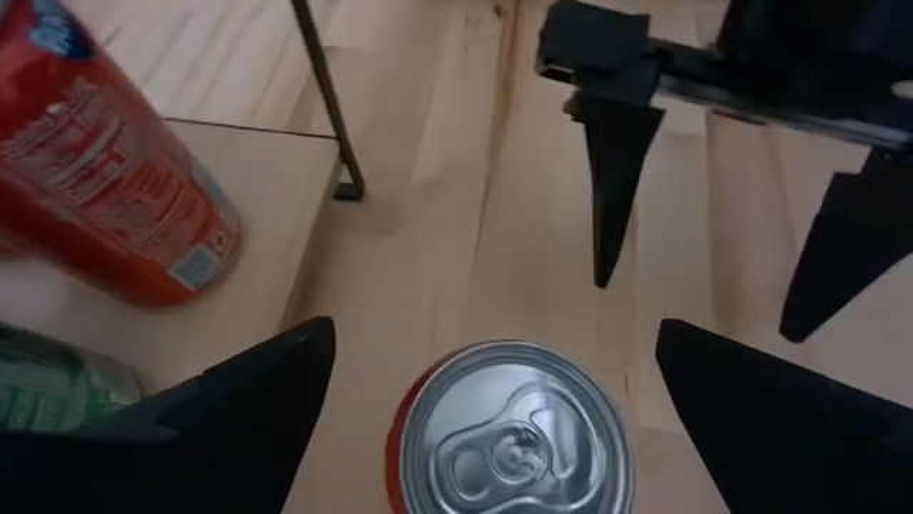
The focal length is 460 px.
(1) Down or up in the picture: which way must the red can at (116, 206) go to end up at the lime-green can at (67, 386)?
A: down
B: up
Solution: A
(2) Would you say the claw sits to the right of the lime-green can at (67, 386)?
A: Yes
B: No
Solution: A
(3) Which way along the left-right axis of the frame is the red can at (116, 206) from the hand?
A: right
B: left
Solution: B
